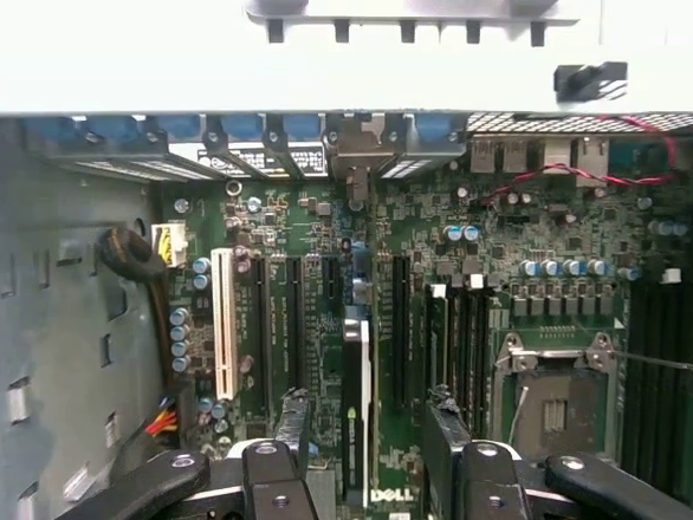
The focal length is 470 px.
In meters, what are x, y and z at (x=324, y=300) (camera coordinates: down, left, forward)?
(0.024, 0.013, 0.274)

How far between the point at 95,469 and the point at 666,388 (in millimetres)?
318

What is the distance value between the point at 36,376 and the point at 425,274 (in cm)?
19.5

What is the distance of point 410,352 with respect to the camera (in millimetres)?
276

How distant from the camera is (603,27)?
284 mm

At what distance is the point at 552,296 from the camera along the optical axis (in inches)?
10.87

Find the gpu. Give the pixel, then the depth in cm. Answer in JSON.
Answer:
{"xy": [356, 423], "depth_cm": 21.1}

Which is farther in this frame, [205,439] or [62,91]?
[205,439]

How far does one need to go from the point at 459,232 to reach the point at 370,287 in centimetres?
8.5

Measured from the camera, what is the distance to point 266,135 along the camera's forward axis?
15.8 centimetres

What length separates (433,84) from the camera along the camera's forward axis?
4.65 inches

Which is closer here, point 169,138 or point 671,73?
point 671,73

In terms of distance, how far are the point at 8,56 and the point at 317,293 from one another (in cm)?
18.7

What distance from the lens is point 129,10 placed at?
27.1 centimetres

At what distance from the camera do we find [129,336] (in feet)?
0.778

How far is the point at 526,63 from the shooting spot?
11.8 centimetres

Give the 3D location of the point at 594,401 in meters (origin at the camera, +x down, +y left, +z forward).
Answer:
(0.087, -0.152, 0.283)

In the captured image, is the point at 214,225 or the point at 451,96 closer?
the point at 451,96
